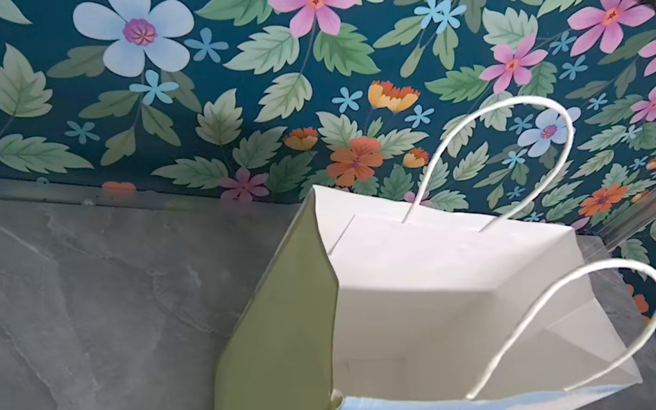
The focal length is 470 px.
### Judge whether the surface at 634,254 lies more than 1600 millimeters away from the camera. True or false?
false

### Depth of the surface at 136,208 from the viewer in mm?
521 millimeters

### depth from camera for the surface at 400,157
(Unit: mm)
596 millimeters

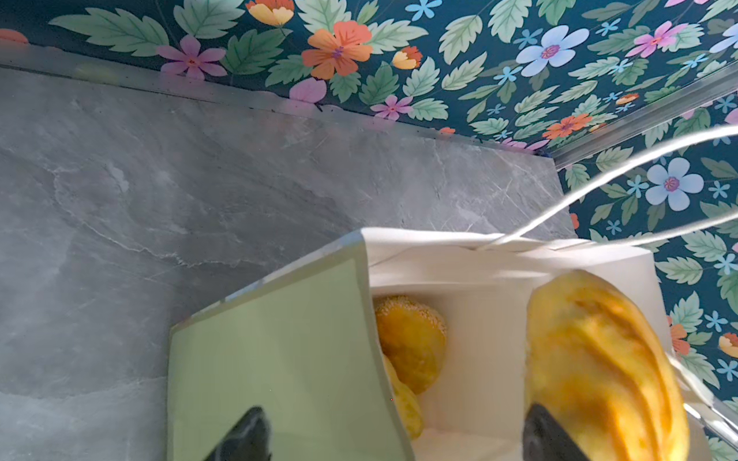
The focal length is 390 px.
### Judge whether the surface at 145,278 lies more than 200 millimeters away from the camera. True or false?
true

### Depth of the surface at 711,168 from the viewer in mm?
606 millimeters

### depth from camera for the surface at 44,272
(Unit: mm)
283 millimeters

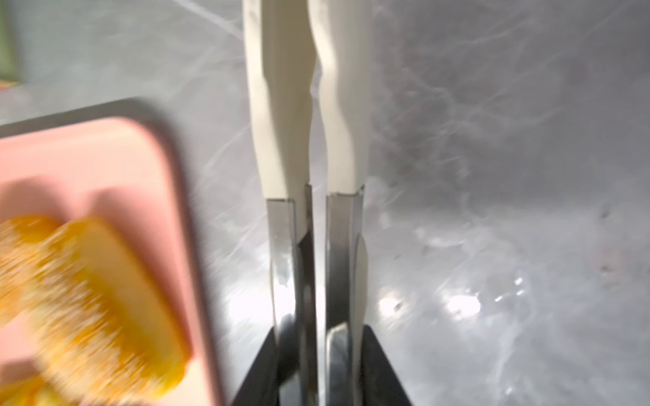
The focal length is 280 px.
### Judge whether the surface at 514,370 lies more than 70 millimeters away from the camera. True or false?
true

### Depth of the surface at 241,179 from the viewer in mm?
162 millimeters

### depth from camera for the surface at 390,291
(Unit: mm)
157 millimeters

